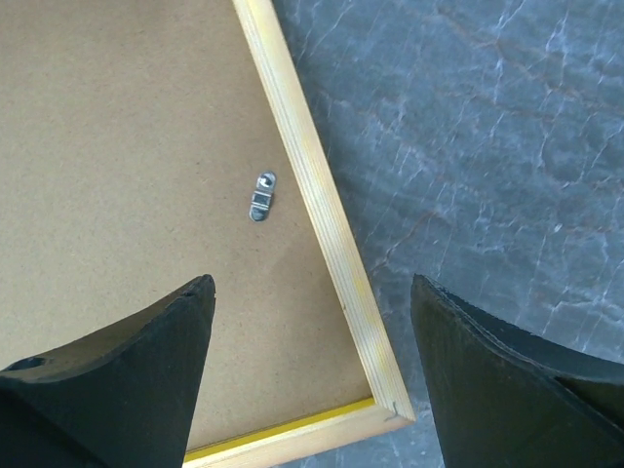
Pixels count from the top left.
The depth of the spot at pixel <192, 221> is 200 mm.
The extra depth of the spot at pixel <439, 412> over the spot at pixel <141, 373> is 29 mm.
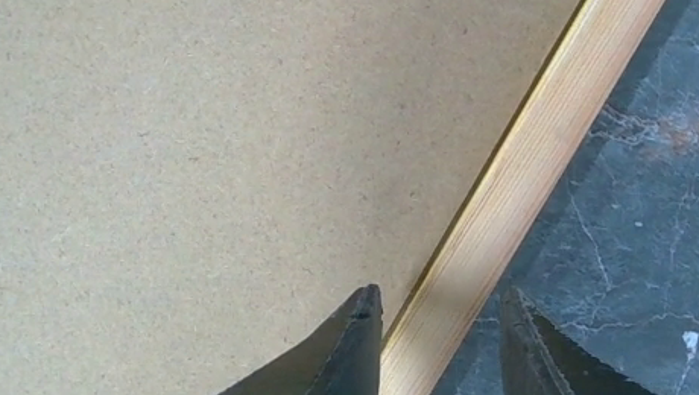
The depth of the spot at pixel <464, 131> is 169 mm.
